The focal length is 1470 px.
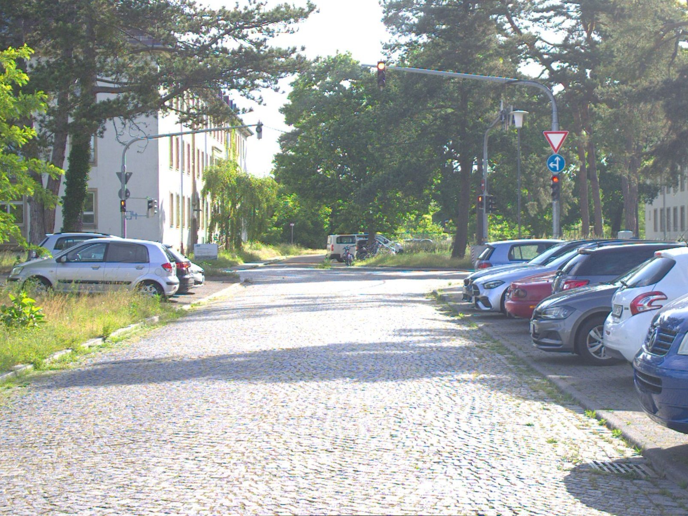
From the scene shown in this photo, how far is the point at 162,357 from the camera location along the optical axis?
19197 millimetres

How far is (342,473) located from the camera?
970 centimetres

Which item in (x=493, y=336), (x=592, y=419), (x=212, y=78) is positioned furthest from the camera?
(x=212, y=78)

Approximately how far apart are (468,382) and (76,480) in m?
7.16

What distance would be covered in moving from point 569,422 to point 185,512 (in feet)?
17.5

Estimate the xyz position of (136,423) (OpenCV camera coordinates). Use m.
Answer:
(-1.70, 1.35, 12.12)

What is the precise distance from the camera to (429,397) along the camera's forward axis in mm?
14196

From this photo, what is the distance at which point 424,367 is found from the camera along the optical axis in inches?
689

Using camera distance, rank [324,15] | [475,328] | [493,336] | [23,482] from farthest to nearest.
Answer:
1. [324,15]
2. [475,328]
3. [493,336]
4. [23,482]

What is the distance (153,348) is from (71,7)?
31317 mm

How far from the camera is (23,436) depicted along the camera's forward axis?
1163cm

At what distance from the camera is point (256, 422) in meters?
12.0

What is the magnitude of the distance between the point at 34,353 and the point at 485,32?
5714 cm

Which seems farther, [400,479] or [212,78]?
[212,78]

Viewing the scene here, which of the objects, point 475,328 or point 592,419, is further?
point 475,328

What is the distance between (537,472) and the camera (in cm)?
1005

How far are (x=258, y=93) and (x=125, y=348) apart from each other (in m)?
32.3

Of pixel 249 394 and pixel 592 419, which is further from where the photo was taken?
pixel 249 394

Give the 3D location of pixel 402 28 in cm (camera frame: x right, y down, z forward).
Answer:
(302, -1177, 7589)

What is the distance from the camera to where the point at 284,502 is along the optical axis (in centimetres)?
857

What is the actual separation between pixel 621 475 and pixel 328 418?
118 inches

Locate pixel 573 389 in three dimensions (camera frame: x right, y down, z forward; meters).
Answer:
(2.43, 1.38, 15.57)

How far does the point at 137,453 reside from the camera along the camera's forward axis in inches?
413
